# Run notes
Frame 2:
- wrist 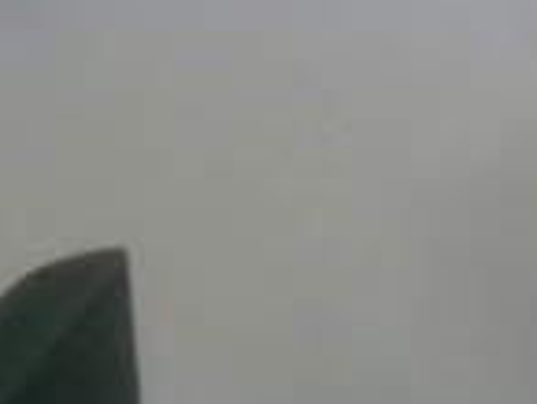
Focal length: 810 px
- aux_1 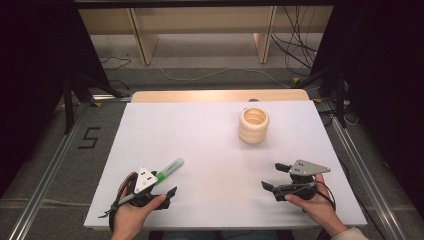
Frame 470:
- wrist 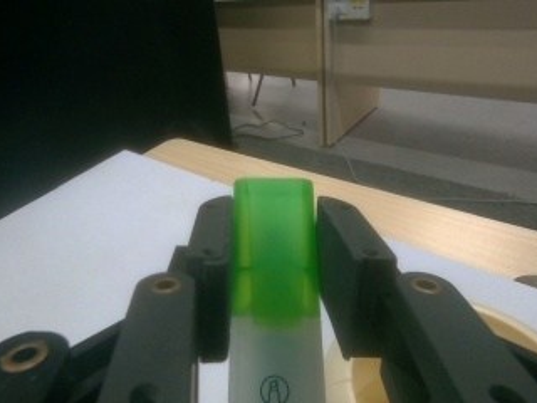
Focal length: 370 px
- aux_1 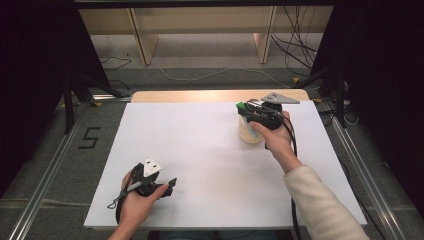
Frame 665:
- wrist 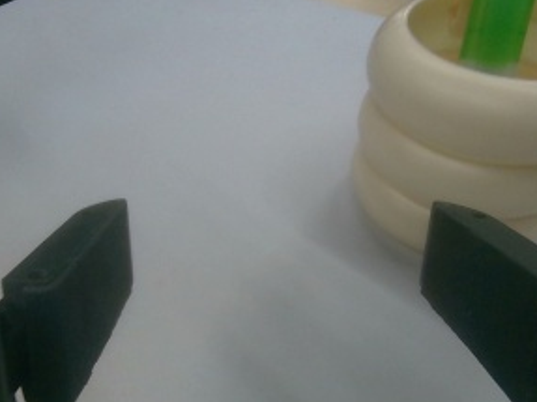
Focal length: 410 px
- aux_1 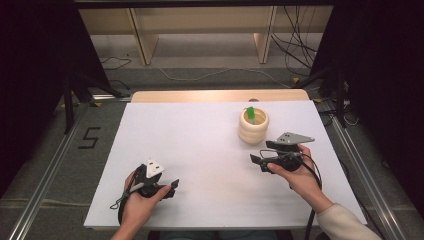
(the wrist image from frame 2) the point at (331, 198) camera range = 213 mm.
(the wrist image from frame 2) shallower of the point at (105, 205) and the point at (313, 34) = The point at (105, 205).
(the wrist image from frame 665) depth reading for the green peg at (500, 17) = 178 mm.
